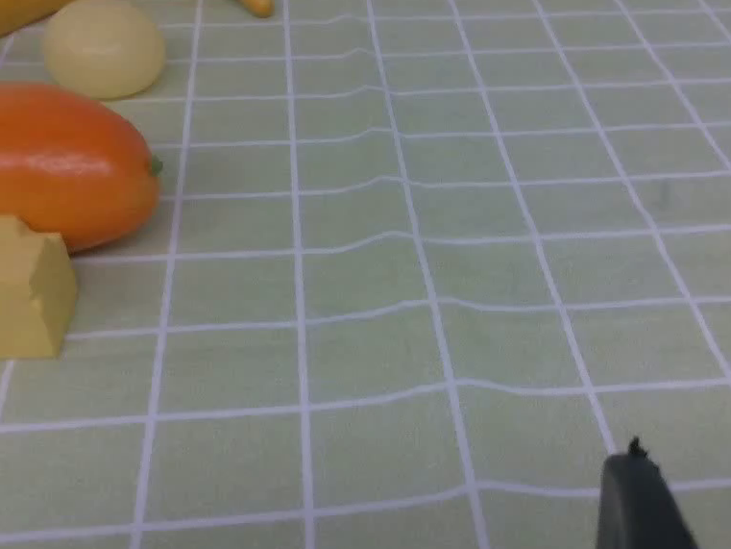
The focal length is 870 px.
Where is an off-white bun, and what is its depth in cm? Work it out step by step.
Position in the image: (104, 45)
Opposite edges: (42, 48), (164, 48)
Span in the image = 164 - 42 = 122 px
Real span ~ 5.5 cm
Distance = focal length * real span / span in the image = 870 * 5.5 / 122 = 39.2 cm
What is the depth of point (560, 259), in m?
0.339
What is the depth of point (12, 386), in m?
0.291
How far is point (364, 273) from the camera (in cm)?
33.2
